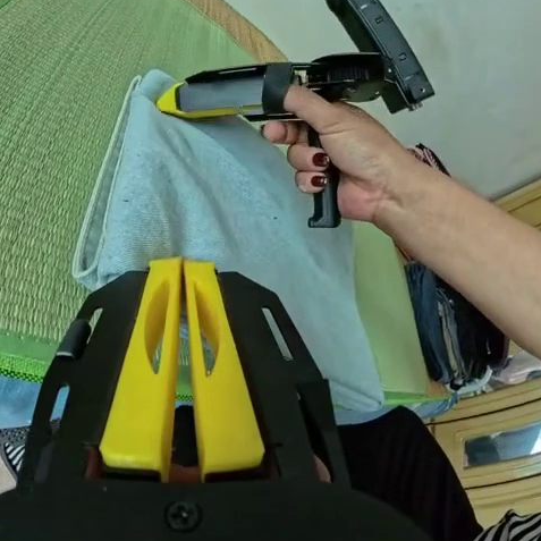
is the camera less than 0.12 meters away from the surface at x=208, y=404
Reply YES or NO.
YES.

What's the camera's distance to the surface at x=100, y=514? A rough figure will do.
4 centimeters.

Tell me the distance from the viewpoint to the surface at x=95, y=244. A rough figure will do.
20 centimeters.

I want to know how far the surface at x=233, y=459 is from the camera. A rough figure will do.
6 centimeters.

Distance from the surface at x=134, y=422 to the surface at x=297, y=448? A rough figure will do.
4 centimeters.

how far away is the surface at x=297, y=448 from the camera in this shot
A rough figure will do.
7 centimeters.

